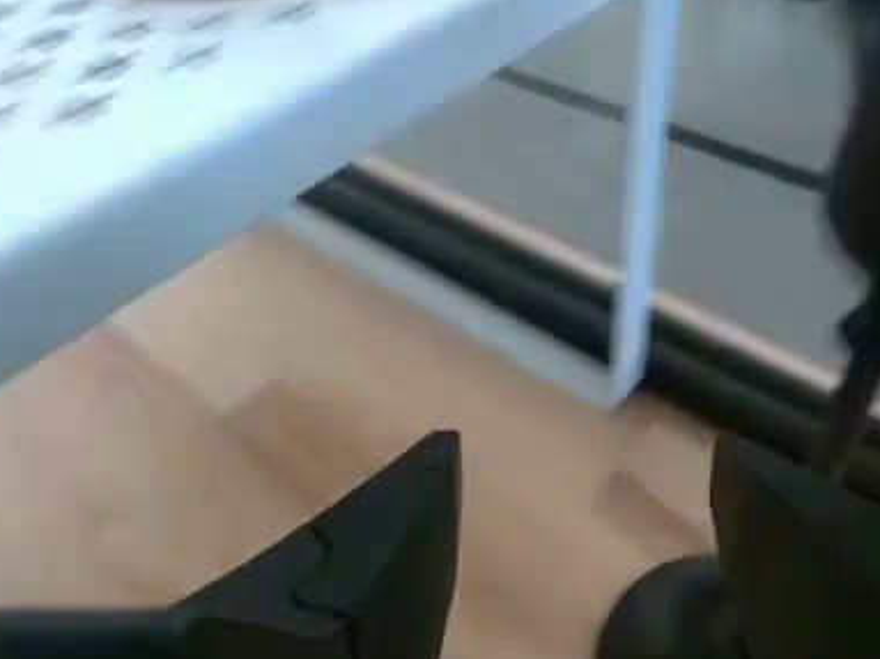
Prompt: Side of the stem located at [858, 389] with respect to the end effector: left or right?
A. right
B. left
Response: A

